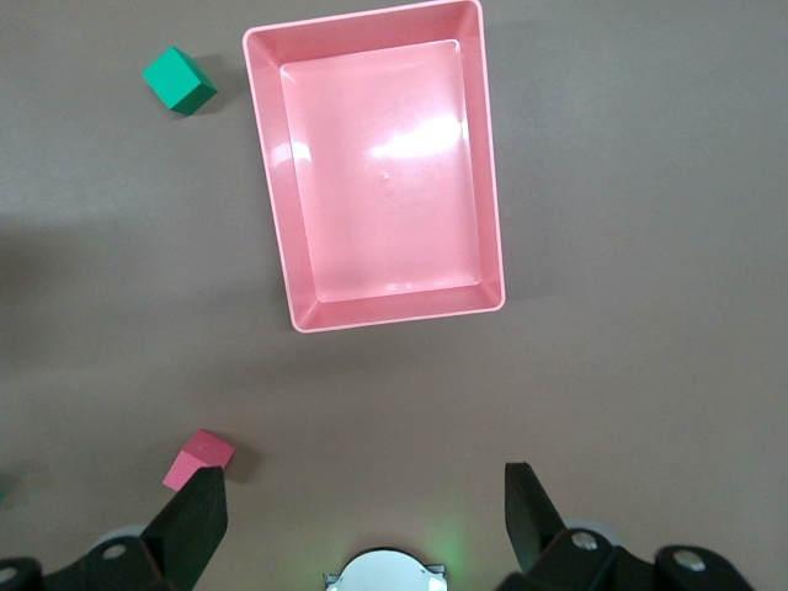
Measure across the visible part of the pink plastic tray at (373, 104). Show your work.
Physical span ≈ 24.4 cm
Edge pixels: (269, 180), (491, 152)
Span in the image = √((491 - 269)² + (180 - 152)²) = 224 px
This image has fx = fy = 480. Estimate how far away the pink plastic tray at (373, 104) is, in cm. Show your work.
Distance from the camera = focal length × physical span / span in the image = 480 × 24.4 / 224 = 52.3 cm
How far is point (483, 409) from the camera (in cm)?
67.1
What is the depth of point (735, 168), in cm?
59.0
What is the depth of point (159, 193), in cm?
61.1
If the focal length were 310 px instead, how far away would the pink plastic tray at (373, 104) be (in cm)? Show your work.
Distance from the camera = focal length × physical span / span in the image = 310 × 24.4 / 224 = 33.8 cm
